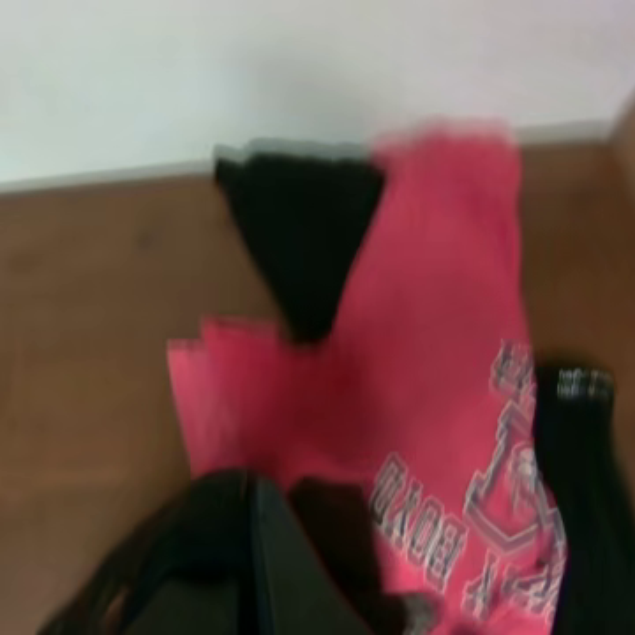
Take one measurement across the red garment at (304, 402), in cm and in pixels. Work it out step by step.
Physical span ≈ 32.0 cm
Endpoints: (181, 417), (531, 376)
Span in the image = √((531 − 181)² + (417 − 376)²) = 352 px
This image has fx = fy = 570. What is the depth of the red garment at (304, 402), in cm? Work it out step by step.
Depth = focal length × physical span / span in the image = 570 × 32.0 / 352 = 51.8 cm
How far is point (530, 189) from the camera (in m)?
0.63
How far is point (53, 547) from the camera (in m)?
0.07
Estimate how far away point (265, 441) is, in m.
0.51
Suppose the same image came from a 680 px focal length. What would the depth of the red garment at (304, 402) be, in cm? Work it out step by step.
Depth = focal length × physical span / span in the image = 680 × 32.0 / 352 = 61.8 cm
